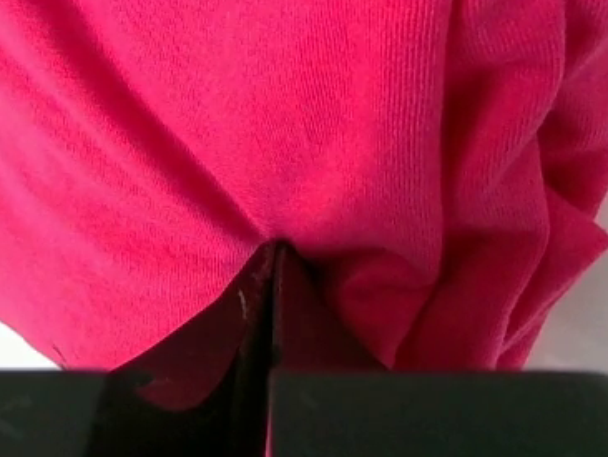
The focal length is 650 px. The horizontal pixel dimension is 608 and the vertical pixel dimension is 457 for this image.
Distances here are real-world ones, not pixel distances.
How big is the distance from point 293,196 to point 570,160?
0.152ft

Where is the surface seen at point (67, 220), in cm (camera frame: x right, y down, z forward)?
(-6.0, -0.2, 16.5)

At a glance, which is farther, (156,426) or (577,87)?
(577,87)

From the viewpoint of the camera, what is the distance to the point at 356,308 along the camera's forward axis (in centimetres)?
12.0

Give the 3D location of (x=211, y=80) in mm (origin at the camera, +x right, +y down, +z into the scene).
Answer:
(-16, -26, 115)

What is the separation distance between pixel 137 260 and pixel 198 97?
0.167 feet

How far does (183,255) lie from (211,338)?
0.05 metres

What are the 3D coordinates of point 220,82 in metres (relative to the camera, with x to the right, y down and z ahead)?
(-0.015, -0.026, 0.114)

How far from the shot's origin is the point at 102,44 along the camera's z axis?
12.8 cm

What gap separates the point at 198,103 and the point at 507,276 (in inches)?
2.45

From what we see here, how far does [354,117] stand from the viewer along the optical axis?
9.8 cm

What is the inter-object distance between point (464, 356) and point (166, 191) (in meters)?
0.07

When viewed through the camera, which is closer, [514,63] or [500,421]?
[500,421]

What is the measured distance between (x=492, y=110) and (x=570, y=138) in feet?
0.05

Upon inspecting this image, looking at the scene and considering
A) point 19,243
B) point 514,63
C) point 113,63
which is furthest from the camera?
point 19,243

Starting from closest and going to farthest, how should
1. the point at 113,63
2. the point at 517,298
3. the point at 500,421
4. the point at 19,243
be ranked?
the point at 500,421
the point at 517,298
the point at 113,63
the point at 19,243

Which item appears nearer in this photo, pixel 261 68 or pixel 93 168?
pixel 261 68

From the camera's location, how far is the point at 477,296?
10.9 centimetres

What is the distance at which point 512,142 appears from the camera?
92 millimetres

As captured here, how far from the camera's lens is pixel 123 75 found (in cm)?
12.9

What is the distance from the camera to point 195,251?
142mm

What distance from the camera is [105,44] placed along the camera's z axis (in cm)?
12.7

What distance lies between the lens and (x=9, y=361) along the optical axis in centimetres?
34.9
